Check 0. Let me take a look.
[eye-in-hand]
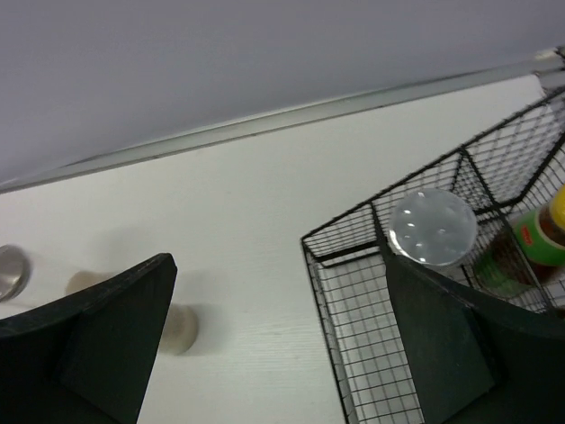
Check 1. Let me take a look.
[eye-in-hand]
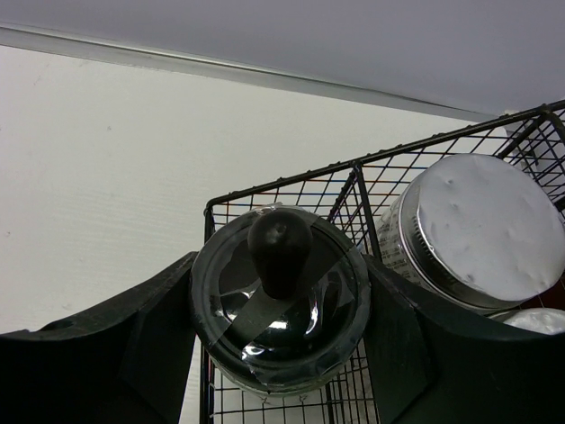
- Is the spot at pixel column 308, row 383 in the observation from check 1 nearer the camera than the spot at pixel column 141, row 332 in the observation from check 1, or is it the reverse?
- The spot at pixel column 141, row 332 in the observation from check 1.
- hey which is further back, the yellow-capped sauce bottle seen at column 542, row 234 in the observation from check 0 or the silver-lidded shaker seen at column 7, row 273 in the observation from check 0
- The silver-lidded shaker.
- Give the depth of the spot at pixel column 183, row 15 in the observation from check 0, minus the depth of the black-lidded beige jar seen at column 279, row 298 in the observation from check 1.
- 292 millimeters.
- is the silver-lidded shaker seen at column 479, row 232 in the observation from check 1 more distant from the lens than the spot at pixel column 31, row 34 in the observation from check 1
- No.
